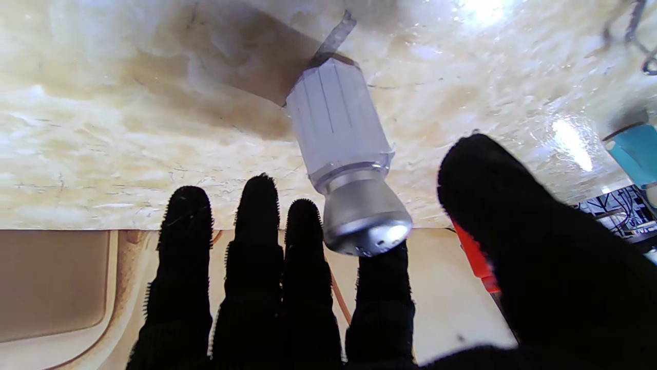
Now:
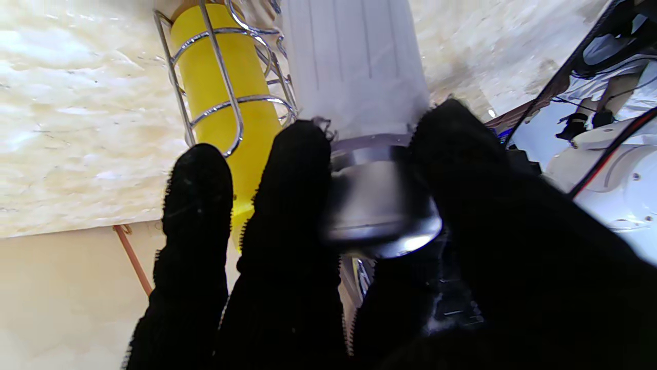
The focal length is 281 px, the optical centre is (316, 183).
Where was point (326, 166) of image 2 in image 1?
moved
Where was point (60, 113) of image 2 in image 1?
[407, 57]
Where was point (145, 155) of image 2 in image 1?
[416, 137]
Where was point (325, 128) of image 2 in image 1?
moved
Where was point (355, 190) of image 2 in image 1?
moved
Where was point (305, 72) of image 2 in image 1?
moved
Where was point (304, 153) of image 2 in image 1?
moved
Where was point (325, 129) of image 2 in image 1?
moved
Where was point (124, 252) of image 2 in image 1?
hidden
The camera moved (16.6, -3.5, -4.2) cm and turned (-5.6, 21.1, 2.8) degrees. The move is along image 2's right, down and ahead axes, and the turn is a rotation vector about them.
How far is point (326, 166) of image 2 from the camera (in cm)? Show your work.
Match in image 1: it moved, so can't triangulate
Depth ≈ 8.8 cm
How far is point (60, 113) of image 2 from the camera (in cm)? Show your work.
Match in image 1: (407, 57)
Lens distortion: small
With the camera's turn undone = (407, 57) rotated by (5.6, -21.1, -2.8) degrees = (295, 27)
Shift in x = 295 - 60 = 235 px
Pixels from centre = 295 - 316 = -21 px
Depth = (focal length · move right - pixels from centre · move ahead) / shift = (281 · 16.6 - (-21) · (-4.2)) / 235 = (4664.6 - 88.2) / 235 = 4576.4 / 235 = 19.5 cm
